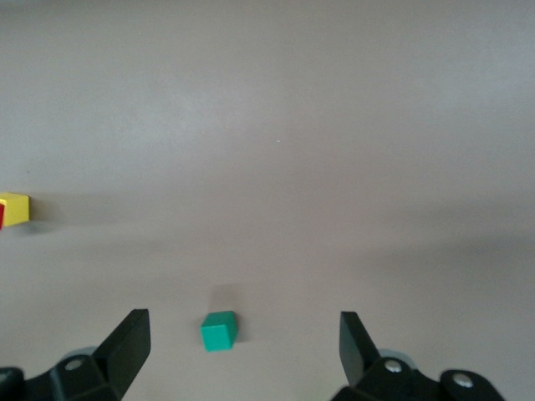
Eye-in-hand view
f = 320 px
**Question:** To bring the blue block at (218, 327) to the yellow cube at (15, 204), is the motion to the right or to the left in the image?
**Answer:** Left.

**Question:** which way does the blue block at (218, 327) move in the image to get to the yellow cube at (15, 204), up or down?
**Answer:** Up.

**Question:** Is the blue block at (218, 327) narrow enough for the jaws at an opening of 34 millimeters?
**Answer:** Nope.

